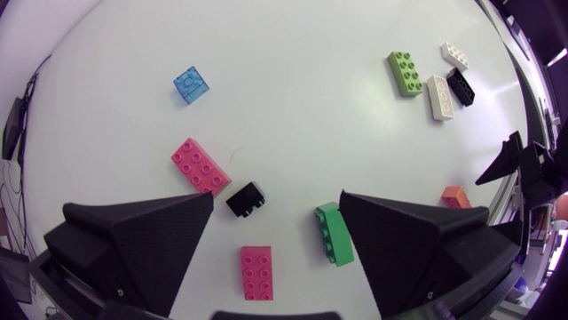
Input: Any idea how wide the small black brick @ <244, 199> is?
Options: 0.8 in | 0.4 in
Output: 0.8 in
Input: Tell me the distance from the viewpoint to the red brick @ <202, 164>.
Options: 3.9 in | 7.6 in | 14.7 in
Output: 7.6 in
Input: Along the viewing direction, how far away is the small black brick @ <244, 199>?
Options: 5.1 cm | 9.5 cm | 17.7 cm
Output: 17.7 cm
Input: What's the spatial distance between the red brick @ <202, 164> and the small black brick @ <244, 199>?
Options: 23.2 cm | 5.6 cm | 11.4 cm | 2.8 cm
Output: 5.6 cm
